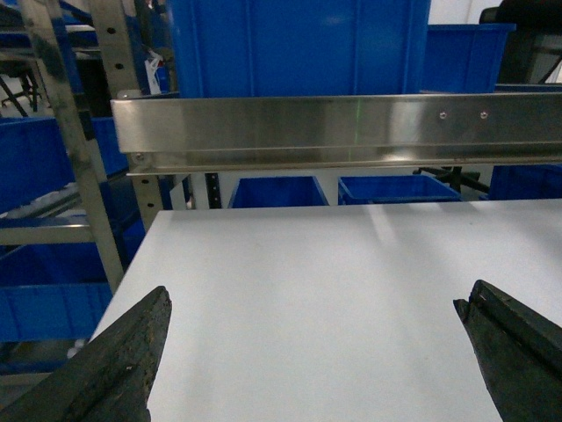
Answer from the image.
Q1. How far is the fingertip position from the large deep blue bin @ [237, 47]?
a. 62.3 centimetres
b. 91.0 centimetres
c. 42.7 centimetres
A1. c

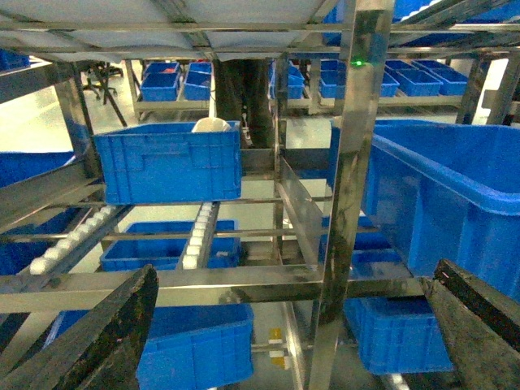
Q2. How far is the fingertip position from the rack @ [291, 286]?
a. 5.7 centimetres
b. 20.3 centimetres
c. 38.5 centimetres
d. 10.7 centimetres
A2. c

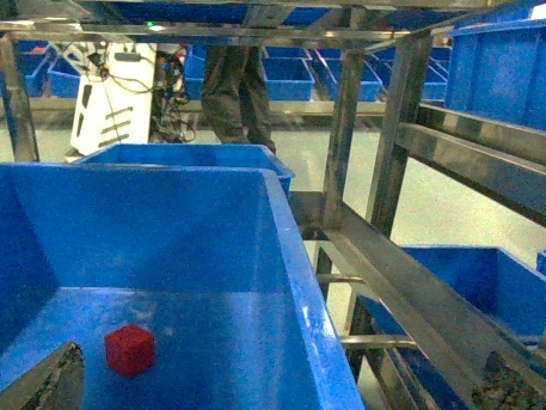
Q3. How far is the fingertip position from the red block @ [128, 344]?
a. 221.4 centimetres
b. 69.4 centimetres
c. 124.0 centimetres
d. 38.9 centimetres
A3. d

